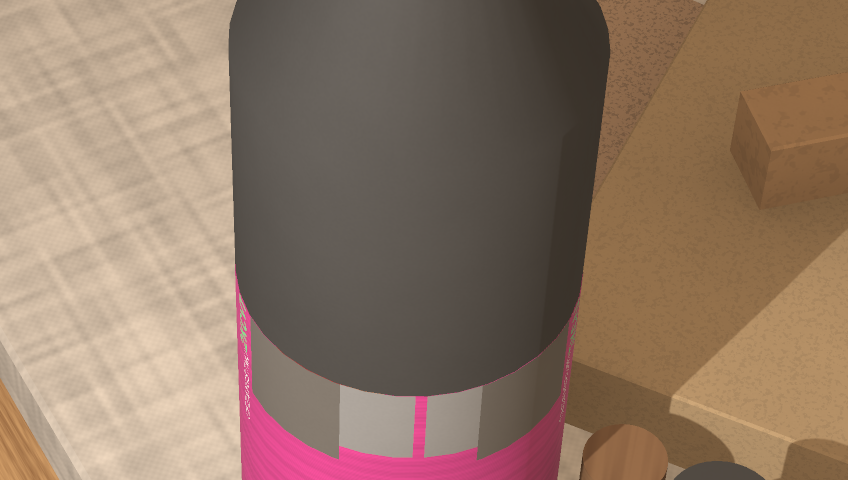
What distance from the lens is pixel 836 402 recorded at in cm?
71.5

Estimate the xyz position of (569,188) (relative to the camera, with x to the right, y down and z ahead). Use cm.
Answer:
(3.3, -1.2, 58.1)

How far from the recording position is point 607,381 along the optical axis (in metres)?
0.723

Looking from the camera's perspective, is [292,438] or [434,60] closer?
[434,60]

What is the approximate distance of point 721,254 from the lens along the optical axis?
0.751m

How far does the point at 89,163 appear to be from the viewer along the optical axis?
87.0 centimetres

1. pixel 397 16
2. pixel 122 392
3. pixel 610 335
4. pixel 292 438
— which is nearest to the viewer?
pixel 397 16

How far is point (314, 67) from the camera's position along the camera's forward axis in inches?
21.72

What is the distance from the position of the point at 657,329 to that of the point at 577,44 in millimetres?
183

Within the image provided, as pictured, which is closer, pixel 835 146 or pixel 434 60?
pixel 434 60

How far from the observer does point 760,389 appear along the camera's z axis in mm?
717

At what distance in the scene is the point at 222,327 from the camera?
2.701 ft

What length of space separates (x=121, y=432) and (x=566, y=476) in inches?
5.52

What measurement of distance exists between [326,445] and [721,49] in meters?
0.241

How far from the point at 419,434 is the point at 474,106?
10.7cm

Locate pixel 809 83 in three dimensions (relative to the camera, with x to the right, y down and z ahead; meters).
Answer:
(0.116, -0.047, 0.761)

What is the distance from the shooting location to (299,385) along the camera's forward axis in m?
0.622

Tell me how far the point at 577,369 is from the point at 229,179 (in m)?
0.189

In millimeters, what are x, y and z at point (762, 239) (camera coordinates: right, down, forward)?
(101, 0, 755)

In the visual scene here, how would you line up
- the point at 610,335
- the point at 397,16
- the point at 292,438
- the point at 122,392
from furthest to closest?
1. the point at 122,392
2. the point at 610,335
3. the point at 292,438
4. the point at 397,16

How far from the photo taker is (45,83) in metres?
0.895

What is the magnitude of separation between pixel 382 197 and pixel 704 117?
25.1 centimetres
